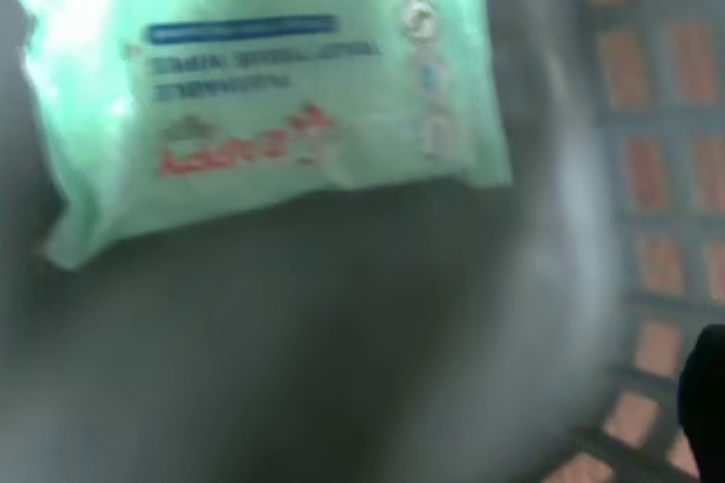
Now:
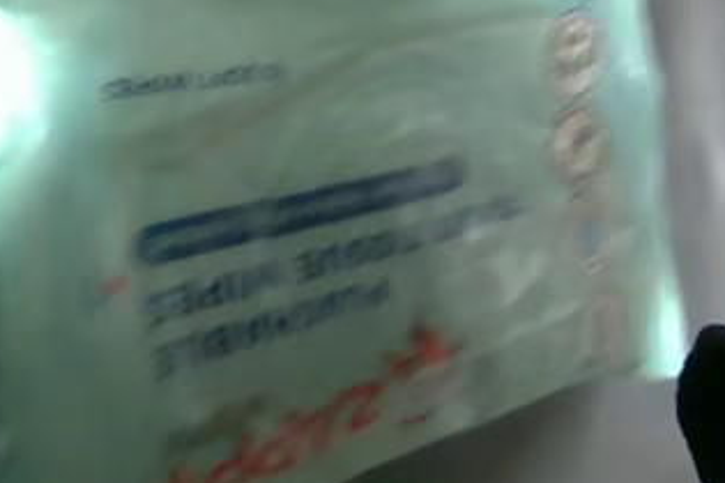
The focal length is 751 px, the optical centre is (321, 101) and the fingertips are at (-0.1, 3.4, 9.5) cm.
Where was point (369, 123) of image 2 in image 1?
out of view
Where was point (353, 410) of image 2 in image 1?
[268, 144]
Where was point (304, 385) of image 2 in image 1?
[240, 123]
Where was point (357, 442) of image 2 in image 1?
[272, 165]
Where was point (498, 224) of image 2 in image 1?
[360, 55]
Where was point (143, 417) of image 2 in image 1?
[149, 118]
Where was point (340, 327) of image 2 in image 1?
[260, 96]
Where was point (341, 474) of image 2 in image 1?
[263, 182]
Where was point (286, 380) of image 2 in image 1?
[229, 118]
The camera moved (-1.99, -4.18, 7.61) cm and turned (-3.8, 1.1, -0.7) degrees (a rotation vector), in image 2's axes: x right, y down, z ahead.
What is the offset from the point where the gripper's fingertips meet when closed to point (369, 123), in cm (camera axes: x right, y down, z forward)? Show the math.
In image 1: out of view, so can't triangulate
Depth ≈ 9.9 cm
Right of the camera = (x - centre x) * depth / focal length = (369 - 321) * 9.9 / 751 = 0.6 cm
Down from the camera = (y - centre y) * depth / focal length = (123 - 101) * 9.9 / 751 = 0.3 cm
From the fingertips = (right, down, depth) - fingertips = (0.6, 0.3, 9.9) - (-0.1, 3.4, 9.5) = (0.7, -3.1, 0.4) cm
Between the fingers? no
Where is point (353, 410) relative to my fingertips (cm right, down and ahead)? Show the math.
In image 1: (268, 144)
Lens distortion: small
Without the rotation = (268, 144) rotated by (3.8, -1.1, 0.7) degrees = (253, 93)
Parallax in y = 93 - 410 = -317 px
Pixels from centre = 93 - 101 = -8 px
Depth = (focal length * move down - pixels from centre * move ahead) / parallax = (751 * (-4.18) - (-8) * 7.61) / (-317) = (-3139.18 - (-60.88)) / (-317) = -3078.3 / (-317) = 9.7 cm
Right of the camera = (x - centre x) * depth / focal length = (353 - 321) * 9.7 / 751 = 0.4 cm
Down from the camera = (y - centre y) * depth / focal length = (410 - 101) * 9.7 / 751 = 4.0 cm
From the fingertips = (right, down, depth) - fingertips = (0.4, 4.0, 9.7) - (-0.1, 3.4, 9.5) = (0.5, 0.6, 0.2) cm
Between the fingers? yes
